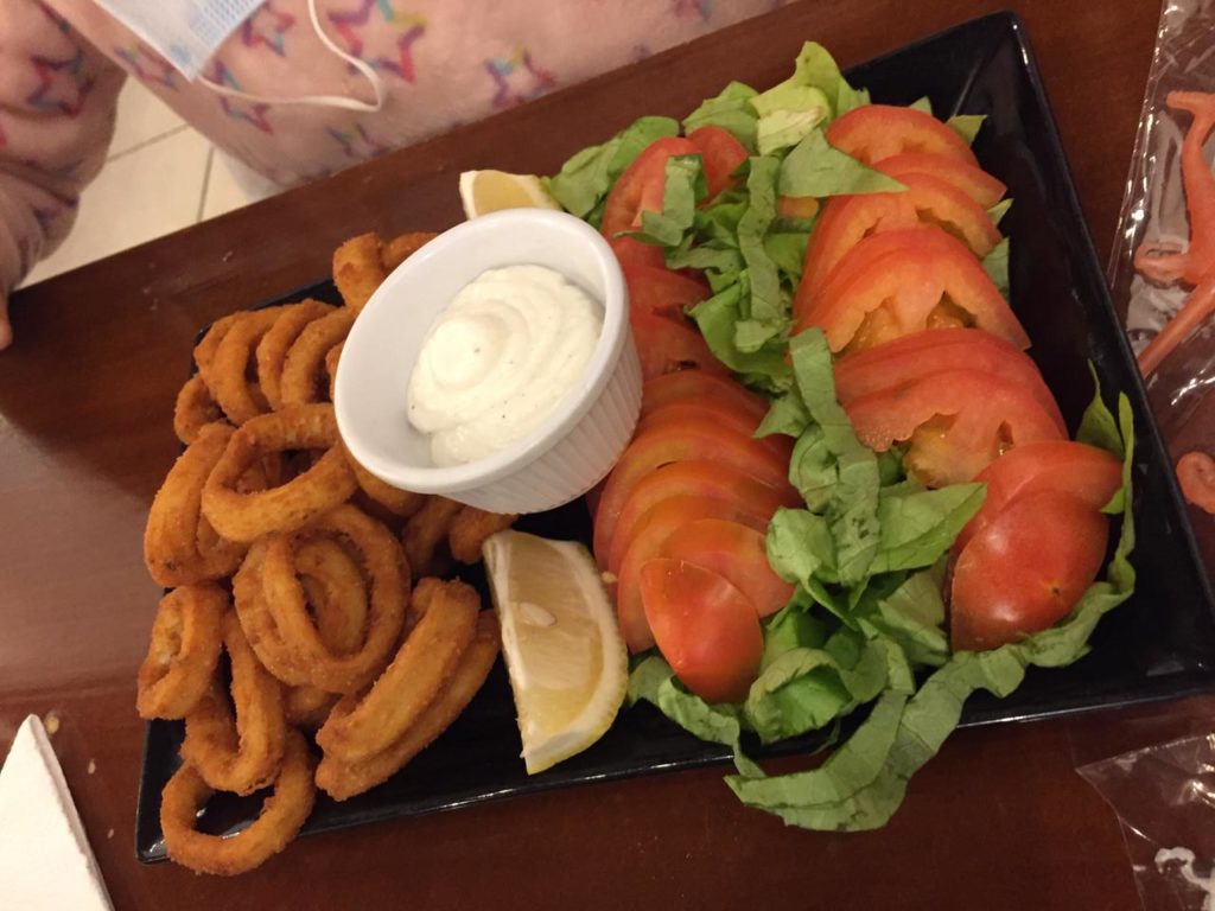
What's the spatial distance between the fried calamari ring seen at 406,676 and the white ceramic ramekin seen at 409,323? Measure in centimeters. 10.0cm
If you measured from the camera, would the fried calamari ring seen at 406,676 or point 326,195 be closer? the fried calamari ring seen at 406,676
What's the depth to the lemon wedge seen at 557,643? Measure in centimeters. 38.6cm
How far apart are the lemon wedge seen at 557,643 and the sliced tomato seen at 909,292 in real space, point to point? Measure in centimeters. 13.6cm
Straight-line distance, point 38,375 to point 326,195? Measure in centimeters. 14.5cm
